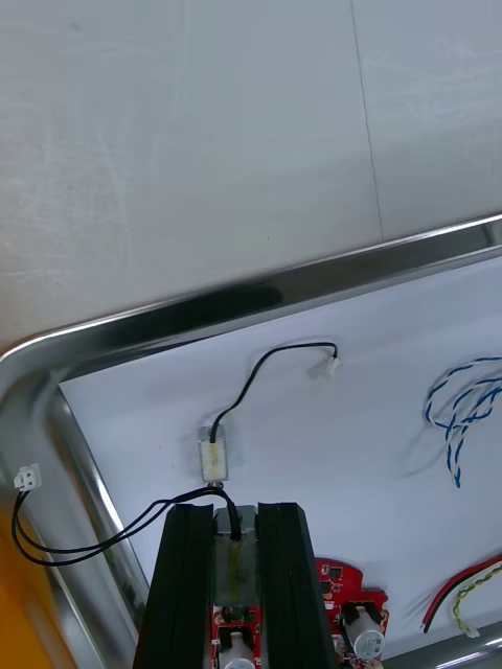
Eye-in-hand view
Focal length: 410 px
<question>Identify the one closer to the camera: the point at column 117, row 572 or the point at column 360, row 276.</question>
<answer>The point at column 360, row 276 is in front.</answer>
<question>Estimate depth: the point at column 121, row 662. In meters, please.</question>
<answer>The point at column 121, row 662 sits about 0.180 m away.</answer>
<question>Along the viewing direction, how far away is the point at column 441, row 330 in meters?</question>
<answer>Somewhere near 0.175 m.</answer>
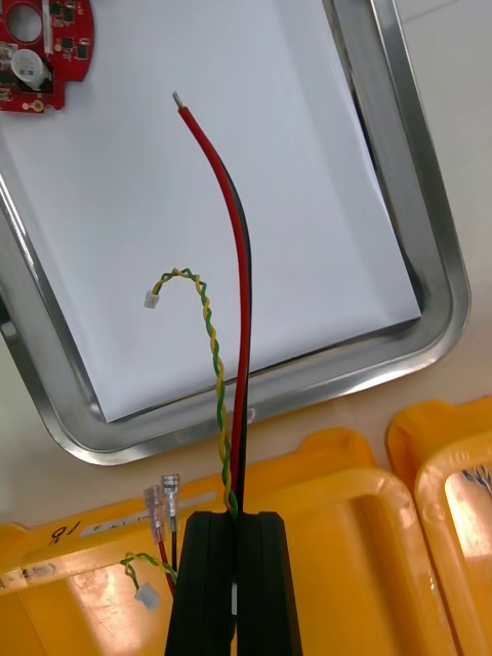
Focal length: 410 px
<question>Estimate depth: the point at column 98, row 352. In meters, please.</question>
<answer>The point at column 98, row 352 sits about 0.263 m away.</answer>
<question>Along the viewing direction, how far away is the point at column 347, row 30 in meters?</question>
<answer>Somewhere near 0.215 m.</answer>
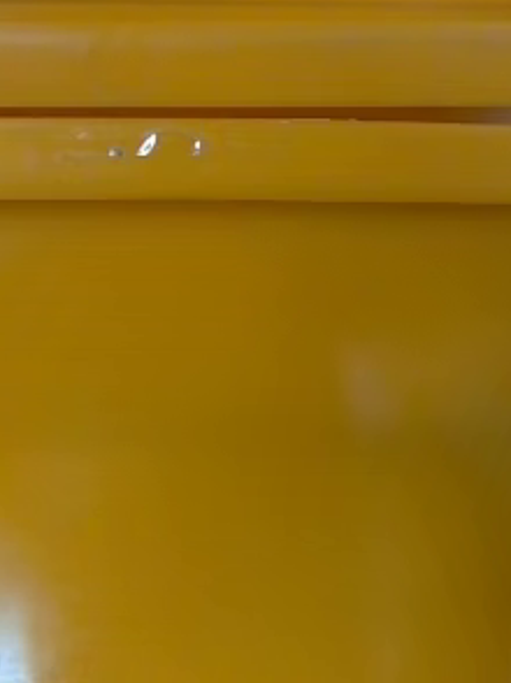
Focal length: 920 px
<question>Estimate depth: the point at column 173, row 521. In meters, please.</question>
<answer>The point at column 173, row 521 sits about 0.267 m away.</answer>
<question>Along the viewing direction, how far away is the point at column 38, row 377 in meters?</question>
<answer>Somewhere near 0.247 m.</answer>
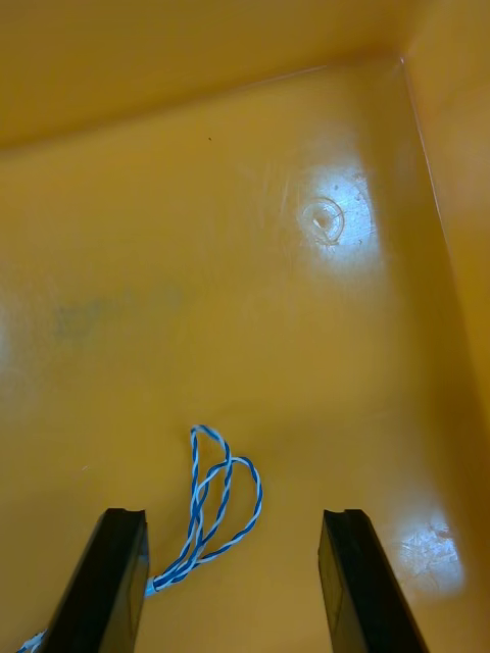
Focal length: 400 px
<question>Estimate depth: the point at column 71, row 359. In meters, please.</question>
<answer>The point at column 71, row 359 sits about 0.149 m away.</answer>
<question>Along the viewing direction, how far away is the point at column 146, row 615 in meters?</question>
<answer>Somewhere near 0.158 m.</answer>
